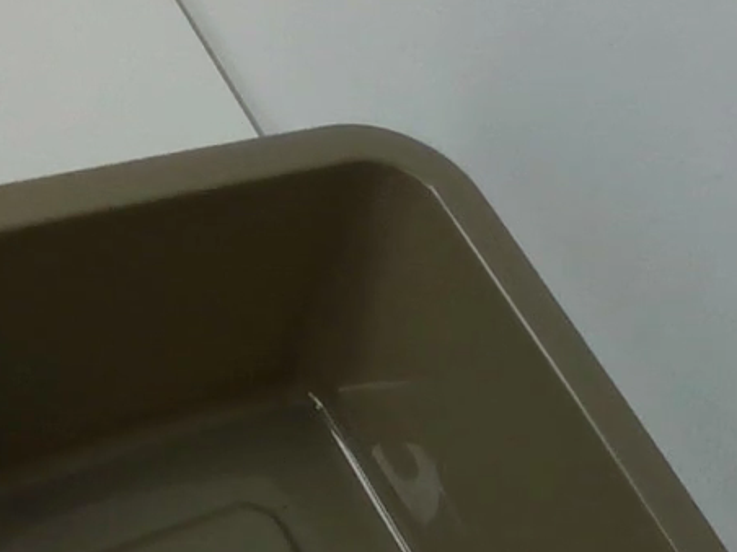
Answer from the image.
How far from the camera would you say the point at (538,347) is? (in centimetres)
39.5 cm from the camera.
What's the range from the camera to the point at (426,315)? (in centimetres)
The point at (426,315) sits about 43.2 cm away.
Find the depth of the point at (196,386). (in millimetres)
Somewhere near 461 mm.
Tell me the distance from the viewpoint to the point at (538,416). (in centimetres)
Estimated at 39.8 cm.
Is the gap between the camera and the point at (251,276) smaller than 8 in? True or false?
false
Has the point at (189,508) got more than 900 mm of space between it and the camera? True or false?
false
